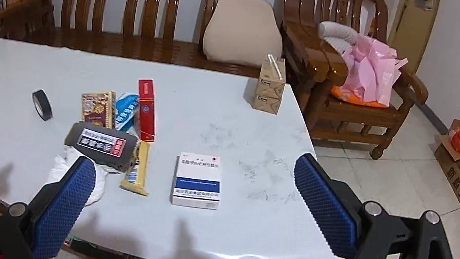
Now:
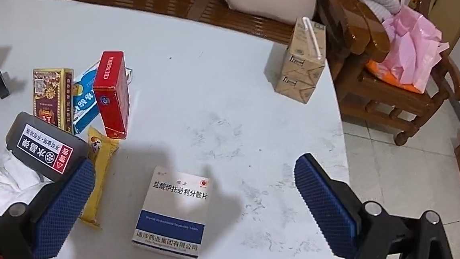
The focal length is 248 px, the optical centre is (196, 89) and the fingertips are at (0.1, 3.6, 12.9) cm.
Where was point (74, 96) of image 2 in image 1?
[112, 115]
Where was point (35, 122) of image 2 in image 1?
[91, 127]
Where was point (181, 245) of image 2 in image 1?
[207, 194]
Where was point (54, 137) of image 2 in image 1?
[110, 134]
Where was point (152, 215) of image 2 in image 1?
[184, 178]
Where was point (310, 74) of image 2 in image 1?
[276, 91]
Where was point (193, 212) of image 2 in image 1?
[211, 175]
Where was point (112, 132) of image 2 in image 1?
[145, 136]
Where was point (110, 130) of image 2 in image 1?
[144, 134]
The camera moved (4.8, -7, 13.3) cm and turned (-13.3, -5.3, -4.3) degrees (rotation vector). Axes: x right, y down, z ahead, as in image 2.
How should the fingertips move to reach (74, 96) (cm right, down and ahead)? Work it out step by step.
In image 1: (112, 115)
Lens distortion: too large to triangulate
Estimated depth ~ 28.5 cm
Right of the camera ~ -15.4 cm
Down from the camera ~ 0.9 cm
Offset = (right, down, depth) - fingertips = (-15.4, 0.9, 28.5) - (0.1, 3.6, 12.9) = (-15.5, -2.7, 15.6) cm
Between the fingers? no
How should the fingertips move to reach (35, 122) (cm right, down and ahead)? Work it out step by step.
In image 1: (91, 127)
Lens distortion: too large to triangulate
Estimated depth ~ 21.8 cm
Right of the camera ~ -17.0 cm
Down from the camera ~ 3.5 cm
Offset = (right, down, depth) - fingertips = (-17.0, 3.5, 21.8) - (0.1, 3.6, 12.9) = (-17.1, -0.1, 8.9) cm
Between the fingers? no
